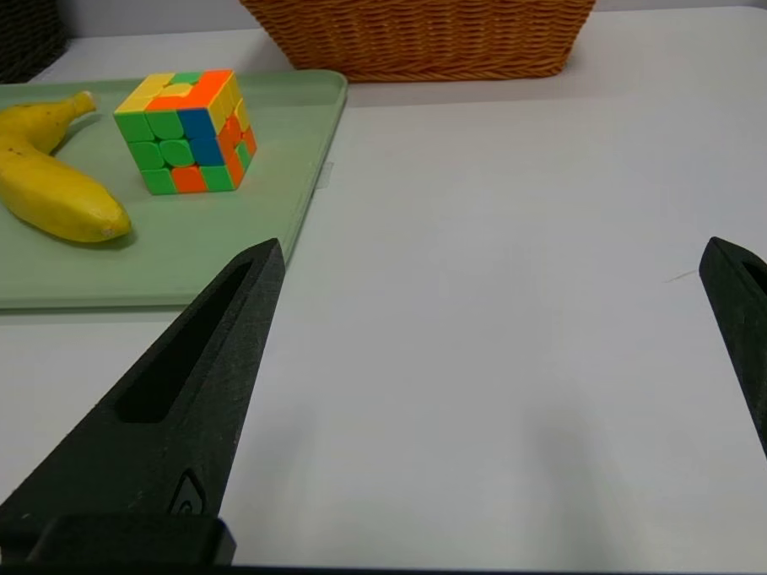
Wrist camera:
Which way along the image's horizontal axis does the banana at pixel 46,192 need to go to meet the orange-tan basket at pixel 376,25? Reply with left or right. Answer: right
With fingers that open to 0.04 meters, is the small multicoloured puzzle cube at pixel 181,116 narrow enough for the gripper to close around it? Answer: no
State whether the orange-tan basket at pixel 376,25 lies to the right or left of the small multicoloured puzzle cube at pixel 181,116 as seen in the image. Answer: right
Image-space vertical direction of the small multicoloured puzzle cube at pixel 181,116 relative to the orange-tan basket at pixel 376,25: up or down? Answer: down
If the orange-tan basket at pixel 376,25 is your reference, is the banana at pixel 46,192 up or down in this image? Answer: down
